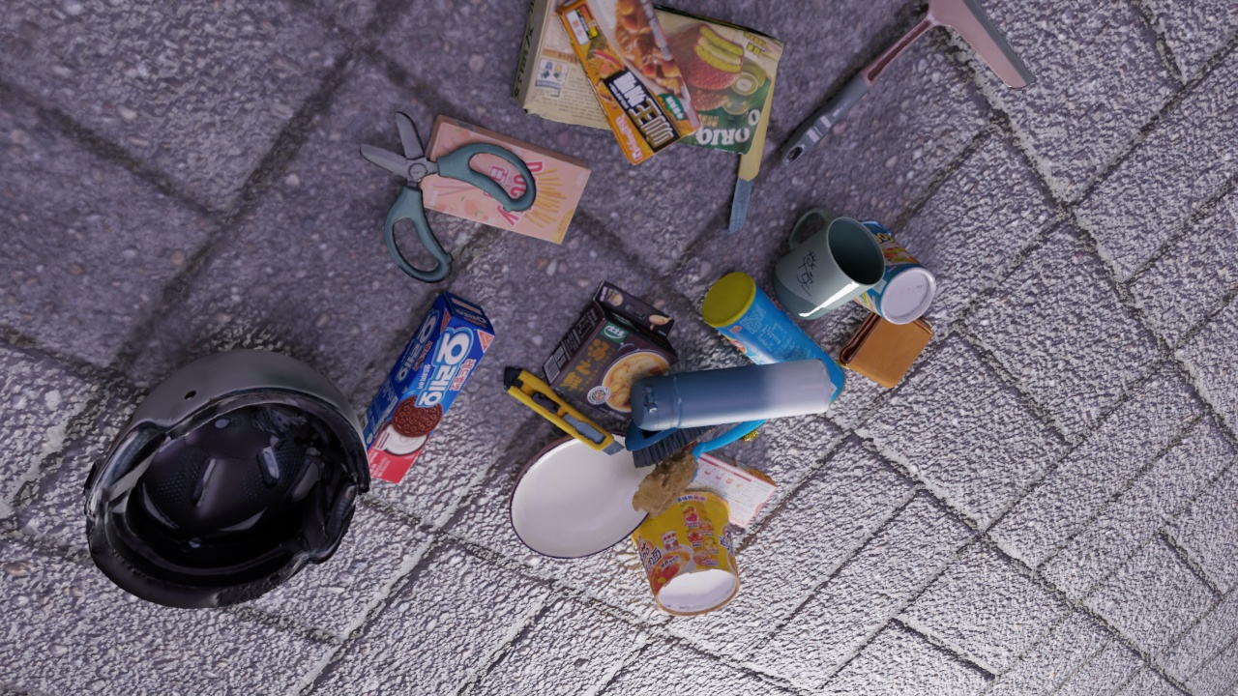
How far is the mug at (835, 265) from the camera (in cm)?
99.6
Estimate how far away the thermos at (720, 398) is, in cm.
99.6
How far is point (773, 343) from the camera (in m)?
1.018
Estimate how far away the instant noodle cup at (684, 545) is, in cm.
113.7
